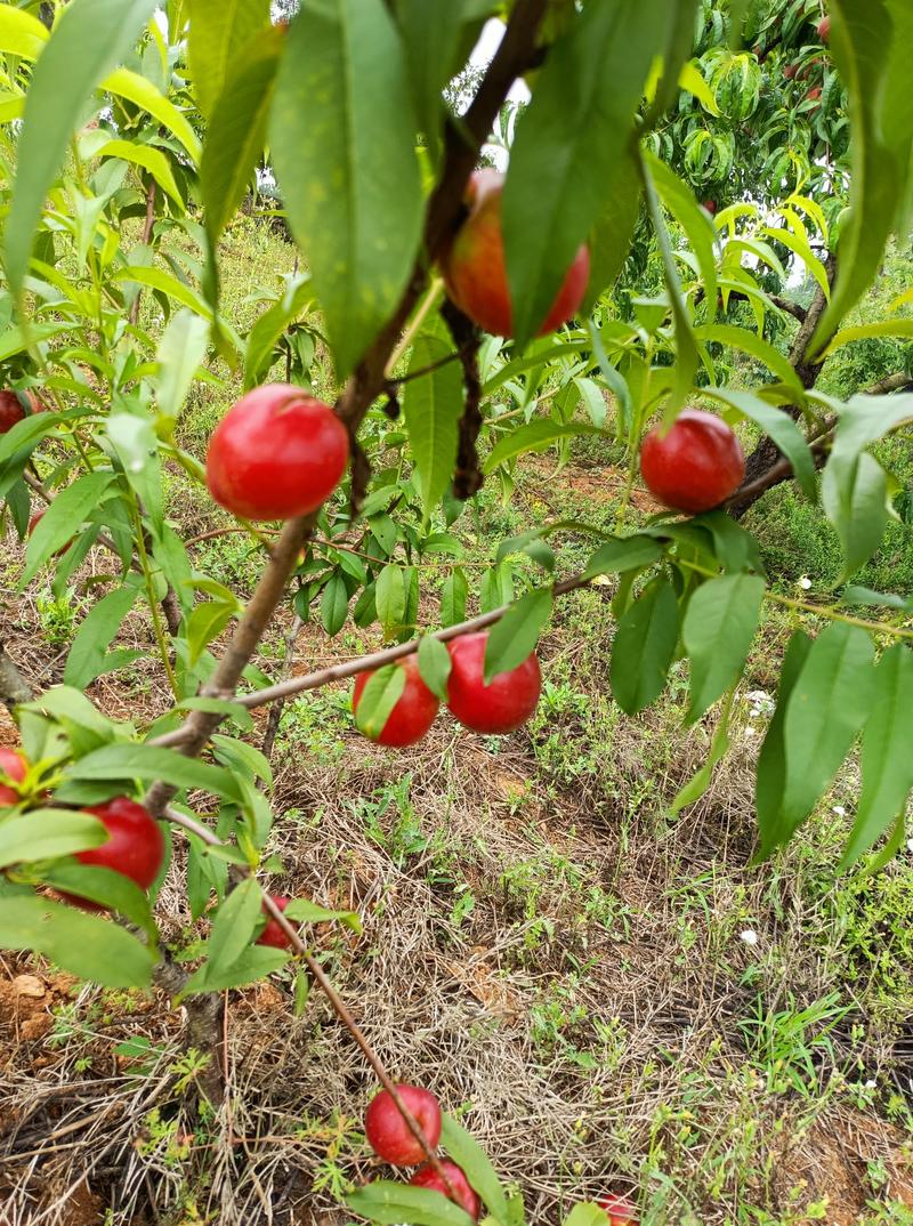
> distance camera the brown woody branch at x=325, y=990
55.4cm
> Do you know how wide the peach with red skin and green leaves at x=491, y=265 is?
5.0cm
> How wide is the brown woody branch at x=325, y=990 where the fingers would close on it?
0.6cm
